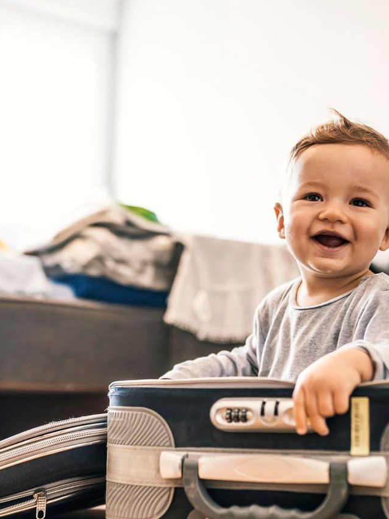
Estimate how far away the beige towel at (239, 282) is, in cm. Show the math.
Edge pixels: (176, 273), (298, 273)
Actual size ≈ 32.5 cm
Size in pixels = 298 − 176 = 122 px
Focal length ≈ 790 px
Depth = focal length × actual size ÷ size in pixels = 790 × 32.5 ÷ 122 = 210.5 cm
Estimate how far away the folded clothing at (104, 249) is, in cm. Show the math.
Edge pixels: (26, 252), (176, 274)
Actual size ≈ 38.7 cm
Size in pixels = √((176 − 26)² + (274 − 252)²) = 152 px
Depth = focal length × actual size ÷ size in pixels = 790 × 38.7 ÷ 152 = 201.1 cm
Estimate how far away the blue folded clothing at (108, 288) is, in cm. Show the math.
Edge pixels: (49, 277), (168, 297)
Actual size ≈ 30.8 cm
Size in pixels = √((168 − 49)² + (297 − 277)²) = 121 px
Depth = focal length × actual size ÷ size in pixels = 790 × 30.8 ÷ 121 = 201.1 cm
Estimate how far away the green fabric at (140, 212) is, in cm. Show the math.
Edge pixels: (121, 204), (159, 222)
Actual size ≈ 12.1 cm
Size in pixels = √((159 − 121)² + (222 − 204)²) = 42 px
Depth = focal length × actual size ÷ size in pixels = 790 × 12.1 ÷ 42 = 227.6 cm
